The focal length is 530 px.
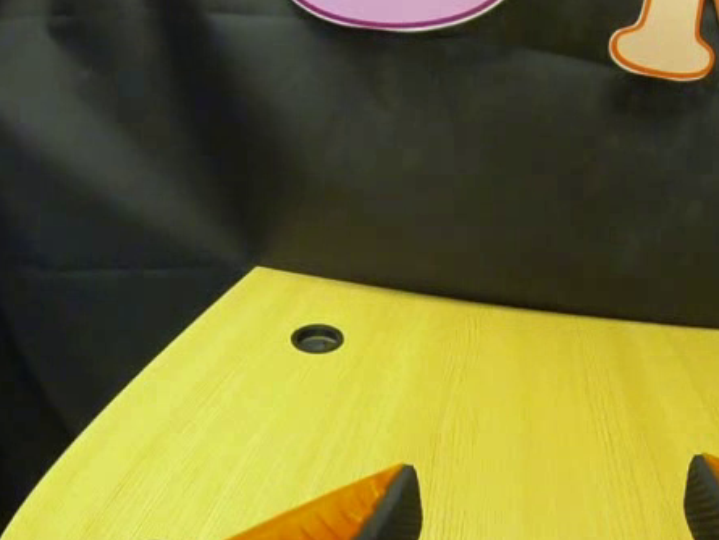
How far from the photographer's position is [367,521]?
0.116m

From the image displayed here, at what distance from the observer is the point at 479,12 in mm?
431

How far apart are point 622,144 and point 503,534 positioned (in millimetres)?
429

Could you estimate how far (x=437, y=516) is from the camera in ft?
1.030

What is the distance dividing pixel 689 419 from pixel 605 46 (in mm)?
423

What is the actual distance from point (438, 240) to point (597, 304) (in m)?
0.208

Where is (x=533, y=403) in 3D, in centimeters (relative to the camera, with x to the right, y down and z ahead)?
(14.8, 13.6, 42.5)

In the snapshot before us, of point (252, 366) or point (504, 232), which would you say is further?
point (504, 232)

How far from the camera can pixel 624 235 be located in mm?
510

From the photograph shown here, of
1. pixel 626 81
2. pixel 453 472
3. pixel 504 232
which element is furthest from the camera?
pixel 504 232

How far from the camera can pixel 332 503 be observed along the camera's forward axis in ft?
0.410

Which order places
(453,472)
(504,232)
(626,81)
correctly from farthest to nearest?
(504,232), (626,81), (453,472)

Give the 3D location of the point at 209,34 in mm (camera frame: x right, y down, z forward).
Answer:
(-186, -272, 494)

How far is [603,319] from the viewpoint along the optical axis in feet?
1.850

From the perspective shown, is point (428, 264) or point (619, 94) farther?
point (428, 264)

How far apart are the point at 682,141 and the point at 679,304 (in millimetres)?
232

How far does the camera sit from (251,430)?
0.388 meters

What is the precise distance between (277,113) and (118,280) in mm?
301

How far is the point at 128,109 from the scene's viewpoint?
529 millimetres

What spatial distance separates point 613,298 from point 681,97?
0.277m

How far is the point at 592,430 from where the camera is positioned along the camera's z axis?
385mm

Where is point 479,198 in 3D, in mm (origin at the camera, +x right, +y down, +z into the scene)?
(124, -87, 531)
